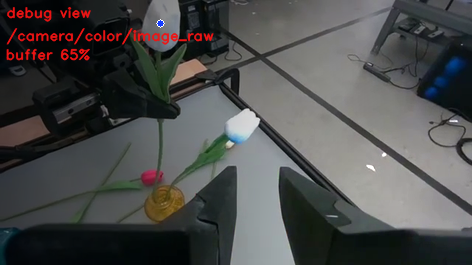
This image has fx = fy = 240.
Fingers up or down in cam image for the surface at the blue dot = Up
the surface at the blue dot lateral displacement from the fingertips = 75 mm left
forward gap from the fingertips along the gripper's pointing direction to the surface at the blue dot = 120 mm
